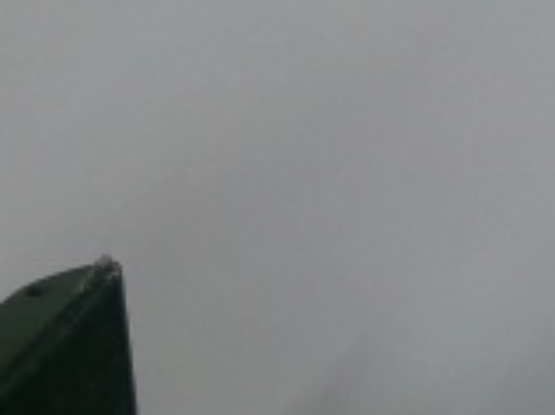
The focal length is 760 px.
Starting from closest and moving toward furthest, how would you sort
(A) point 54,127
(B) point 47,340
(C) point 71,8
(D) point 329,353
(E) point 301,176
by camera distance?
(B) point 47,340
(D) point 329,353
(E) point 301,176
(A) point 54,127
(C) point 71,8

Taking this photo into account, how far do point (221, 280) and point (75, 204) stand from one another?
4.0cm

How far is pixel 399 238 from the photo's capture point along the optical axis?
0.147 metres

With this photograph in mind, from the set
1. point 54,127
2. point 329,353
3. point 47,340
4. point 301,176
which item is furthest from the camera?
point 54,127

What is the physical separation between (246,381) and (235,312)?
0.014 metres

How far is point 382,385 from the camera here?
132 millimetres

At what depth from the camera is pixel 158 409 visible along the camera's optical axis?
5.48 inches

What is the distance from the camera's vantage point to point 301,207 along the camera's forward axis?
15.6 cm

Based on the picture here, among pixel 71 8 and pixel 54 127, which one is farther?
pixel 71 8

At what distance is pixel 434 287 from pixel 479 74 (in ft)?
0.172

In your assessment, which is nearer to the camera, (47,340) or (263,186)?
(47,340)

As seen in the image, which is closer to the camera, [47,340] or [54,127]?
[47,340]

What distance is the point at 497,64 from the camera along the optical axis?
16.4 cm

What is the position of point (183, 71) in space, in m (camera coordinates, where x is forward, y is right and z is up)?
(0.183, -0.021, 0.031)

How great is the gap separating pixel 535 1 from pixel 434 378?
9.4 cm

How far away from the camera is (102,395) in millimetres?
88

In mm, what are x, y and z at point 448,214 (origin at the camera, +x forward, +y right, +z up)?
(147, 34, -1)

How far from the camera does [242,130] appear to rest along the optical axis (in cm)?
17.0

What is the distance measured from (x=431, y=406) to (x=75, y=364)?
0.223 feet

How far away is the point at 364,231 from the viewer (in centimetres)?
14.9

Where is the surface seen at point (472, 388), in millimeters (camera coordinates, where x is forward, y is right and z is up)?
(127, 34, -32)

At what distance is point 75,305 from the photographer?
3.37 inches

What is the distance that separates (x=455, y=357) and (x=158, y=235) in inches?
2.59
